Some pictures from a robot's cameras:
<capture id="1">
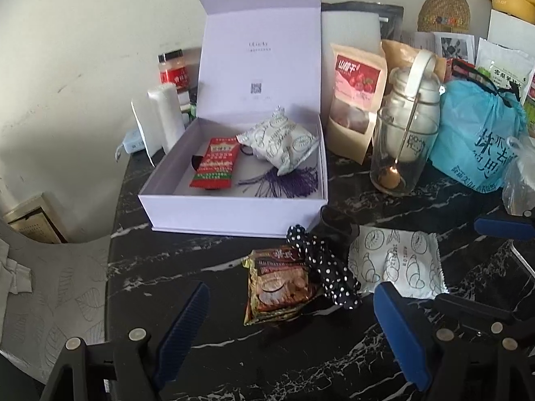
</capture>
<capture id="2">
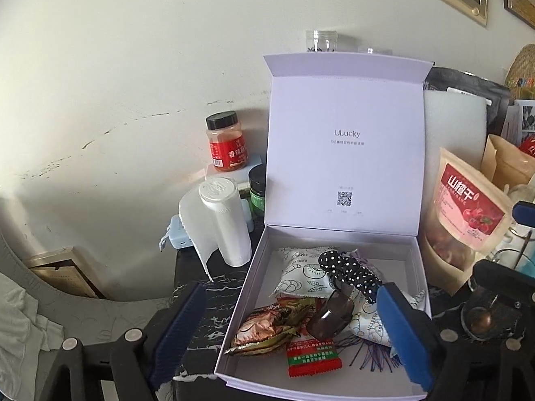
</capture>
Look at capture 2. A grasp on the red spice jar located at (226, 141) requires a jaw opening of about 6.8 cm.
